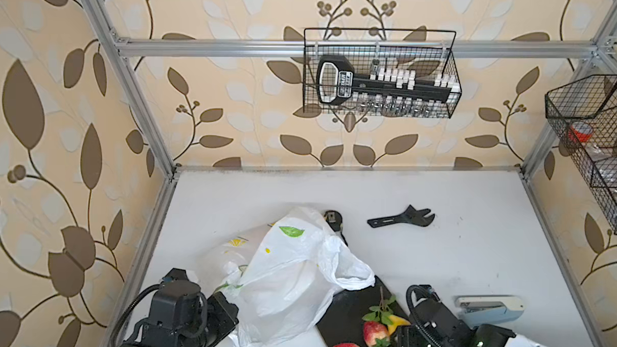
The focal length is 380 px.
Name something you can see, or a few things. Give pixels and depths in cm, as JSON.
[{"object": "green leafy sprig", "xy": [382, 312], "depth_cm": 85.8}, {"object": "black adjustable wrench", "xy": [422, 217], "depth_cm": 109.5}, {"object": "black socket set holder", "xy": [338, 80], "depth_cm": 85.5}]
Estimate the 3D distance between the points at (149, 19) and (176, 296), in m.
0.736
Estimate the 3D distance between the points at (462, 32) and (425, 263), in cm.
61.2
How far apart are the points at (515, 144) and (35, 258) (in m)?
1.285
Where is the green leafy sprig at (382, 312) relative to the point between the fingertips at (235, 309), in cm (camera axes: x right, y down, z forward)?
30.3, 4.3, 13.3
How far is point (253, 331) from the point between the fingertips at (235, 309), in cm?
8.5
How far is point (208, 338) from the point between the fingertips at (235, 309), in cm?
13.6
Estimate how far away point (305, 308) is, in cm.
89.1
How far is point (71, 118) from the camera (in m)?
0.815
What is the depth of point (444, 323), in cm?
63.8
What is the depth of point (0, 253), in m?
0.640
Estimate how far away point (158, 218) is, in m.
1.165
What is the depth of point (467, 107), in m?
1.088
